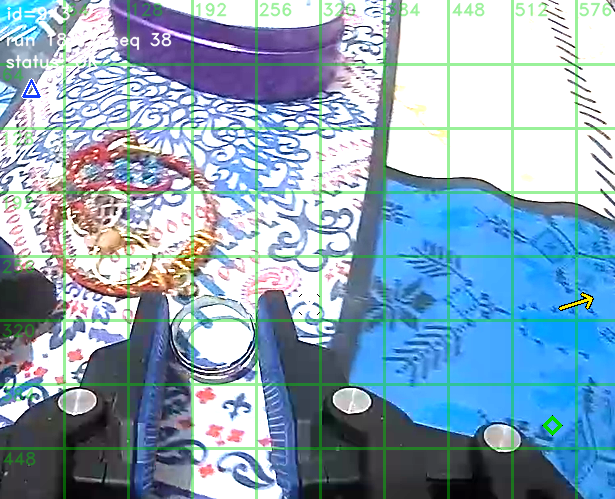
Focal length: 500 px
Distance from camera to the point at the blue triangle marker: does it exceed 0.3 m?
Nope
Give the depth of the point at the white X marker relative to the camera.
About 0.13 m
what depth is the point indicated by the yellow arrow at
About 0.14 m
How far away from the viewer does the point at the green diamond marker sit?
About 0.11 m
